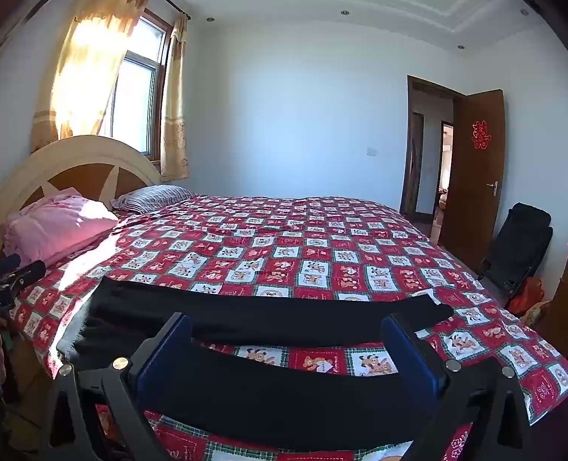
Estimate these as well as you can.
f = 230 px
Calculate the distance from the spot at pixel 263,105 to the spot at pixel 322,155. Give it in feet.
Roughly 2.9 ft.
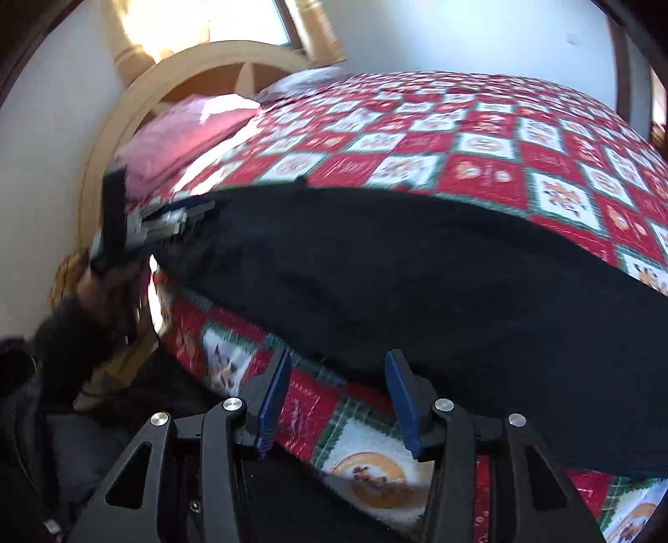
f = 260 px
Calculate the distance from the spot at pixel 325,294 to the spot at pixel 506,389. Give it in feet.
Roughly 0.4 ft.
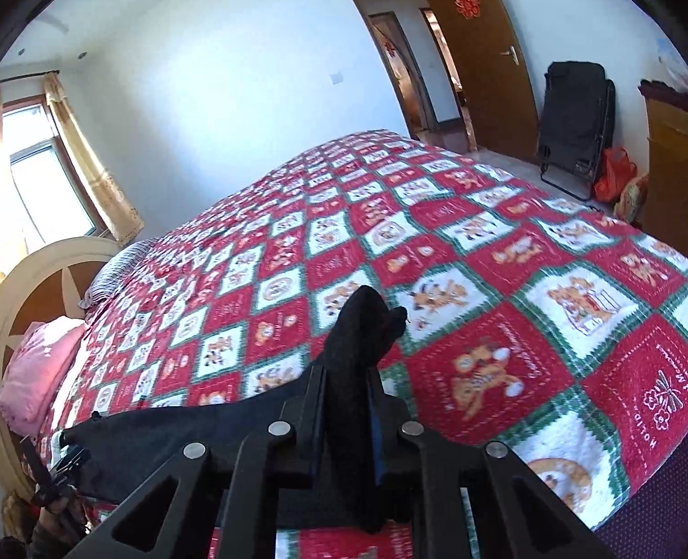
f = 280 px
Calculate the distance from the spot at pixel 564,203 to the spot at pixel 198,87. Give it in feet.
Roughly 8.5 ft.
